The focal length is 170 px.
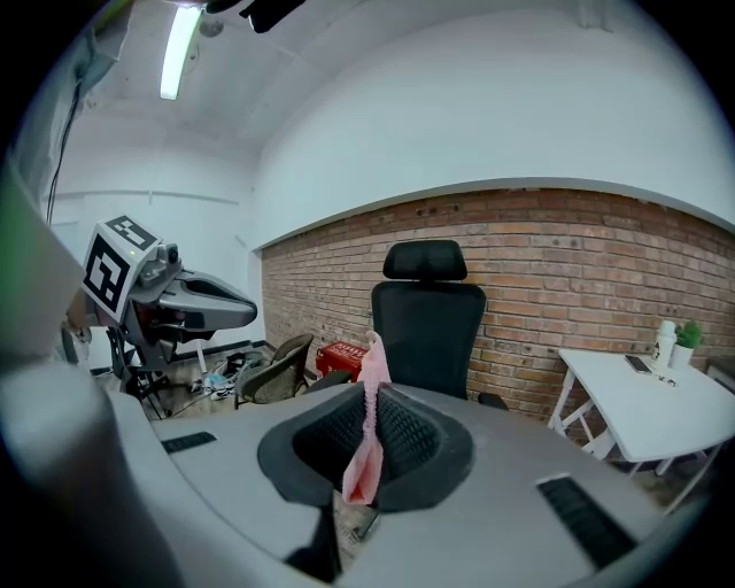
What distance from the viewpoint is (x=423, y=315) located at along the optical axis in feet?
2.67

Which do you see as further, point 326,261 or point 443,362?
point 326,261

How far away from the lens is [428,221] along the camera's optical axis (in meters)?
0.88

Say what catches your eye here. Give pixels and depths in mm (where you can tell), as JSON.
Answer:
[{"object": "cloth", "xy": [368, 431]}, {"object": "chair", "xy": [430, 323], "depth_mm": 789}]

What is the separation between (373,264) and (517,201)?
865mm

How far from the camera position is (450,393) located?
67.4 centimetres

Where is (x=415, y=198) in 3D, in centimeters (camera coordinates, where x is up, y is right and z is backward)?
(50.5, 23.7, -83.0)

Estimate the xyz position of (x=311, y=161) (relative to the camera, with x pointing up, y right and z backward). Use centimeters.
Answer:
(114.7, -49.8, -124.6)

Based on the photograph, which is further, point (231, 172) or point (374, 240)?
point (231, 172)

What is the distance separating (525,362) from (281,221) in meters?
2.15

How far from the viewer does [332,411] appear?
0.07 m

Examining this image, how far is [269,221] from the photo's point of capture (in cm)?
178.1

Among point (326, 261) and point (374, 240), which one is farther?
point (326, 261)

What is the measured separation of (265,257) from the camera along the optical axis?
2.23 meters

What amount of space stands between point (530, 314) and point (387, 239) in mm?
858

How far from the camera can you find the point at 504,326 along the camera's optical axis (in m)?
0.69

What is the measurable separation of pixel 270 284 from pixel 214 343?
1.25 meters

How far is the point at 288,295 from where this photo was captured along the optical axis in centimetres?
184.8
